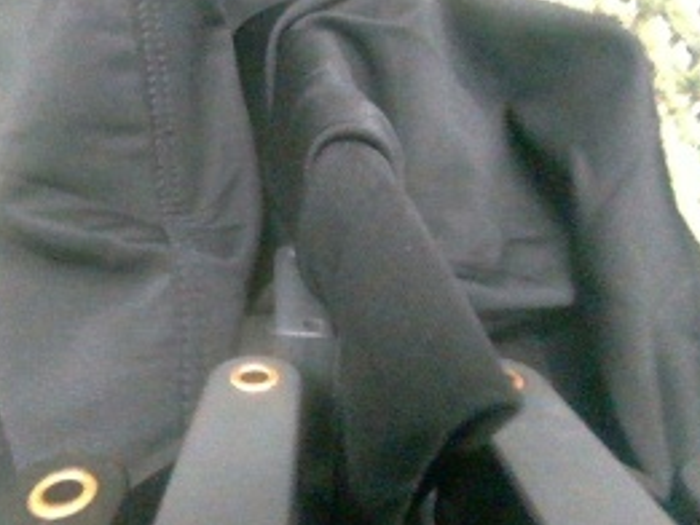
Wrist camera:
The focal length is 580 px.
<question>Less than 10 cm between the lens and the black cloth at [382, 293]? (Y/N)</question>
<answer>Y</answer>
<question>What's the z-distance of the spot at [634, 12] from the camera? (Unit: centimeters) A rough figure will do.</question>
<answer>Estimated at 19 cm.</answer>
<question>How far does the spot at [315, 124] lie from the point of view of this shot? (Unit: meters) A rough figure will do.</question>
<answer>The spot at [315, 124] sits about 0.11 m away.</answer>
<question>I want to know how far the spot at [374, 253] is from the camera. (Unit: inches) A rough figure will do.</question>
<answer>Looks like 3 in.</answer>
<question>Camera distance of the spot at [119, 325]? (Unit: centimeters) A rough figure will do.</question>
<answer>Somewhere near 11 cm.</answer>
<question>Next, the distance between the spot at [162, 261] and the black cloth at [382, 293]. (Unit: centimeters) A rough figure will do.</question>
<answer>It comes to 5 cm.</answer>
